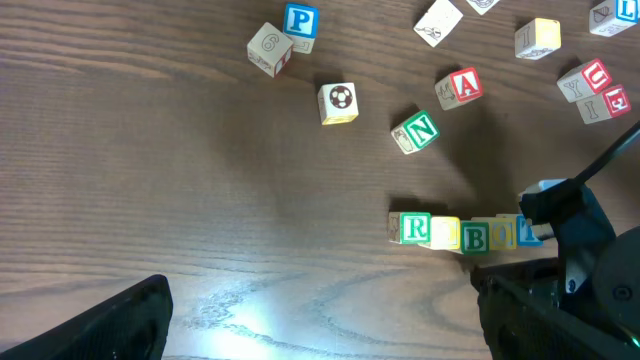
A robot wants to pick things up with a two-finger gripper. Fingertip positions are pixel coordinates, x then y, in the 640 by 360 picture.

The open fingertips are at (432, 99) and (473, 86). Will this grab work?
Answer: Yes

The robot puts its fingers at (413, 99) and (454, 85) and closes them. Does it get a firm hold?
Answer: No

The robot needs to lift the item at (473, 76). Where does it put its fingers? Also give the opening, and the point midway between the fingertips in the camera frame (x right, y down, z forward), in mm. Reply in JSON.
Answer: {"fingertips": [[445, 59], [459, 126]], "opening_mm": 72, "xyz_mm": [137, -92, 339]}

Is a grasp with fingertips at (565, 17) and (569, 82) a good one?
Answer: No

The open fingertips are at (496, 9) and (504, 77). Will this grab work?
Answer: No

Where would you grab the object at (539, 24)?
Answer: [[504, 20], [556, 63]]

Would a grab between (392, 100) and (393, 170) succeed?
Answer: No

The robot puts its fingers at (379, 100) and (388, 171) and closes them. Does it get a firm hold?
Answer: No

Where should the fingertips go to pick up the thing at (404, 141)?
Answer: [[387, 107], [433, 160]]

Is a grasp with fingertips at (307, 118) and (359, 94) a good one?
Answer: Yes

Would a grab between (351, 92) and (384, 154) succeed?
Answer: No

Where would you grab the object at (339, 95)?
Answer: [[307, 109], [360, 106]]

